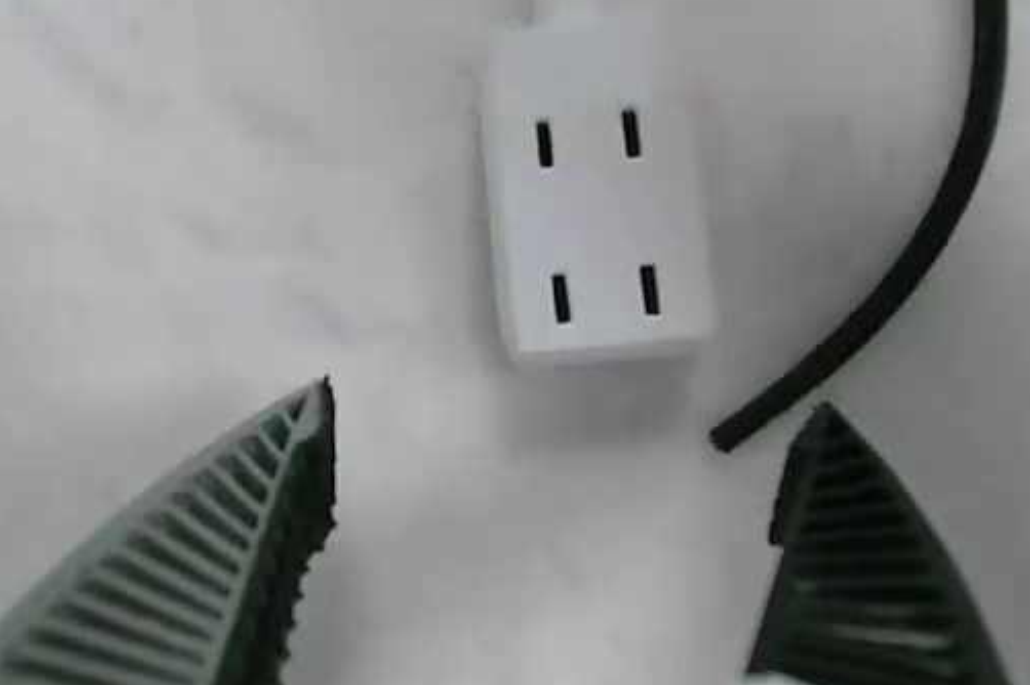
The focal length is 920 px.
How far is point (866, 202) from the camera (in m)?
0.145
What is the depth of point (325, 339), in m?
0.163
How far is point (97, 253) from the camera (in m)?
0.173
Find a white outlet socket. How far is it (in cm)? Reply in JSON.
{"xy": [585, 216], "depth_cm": 14.6}
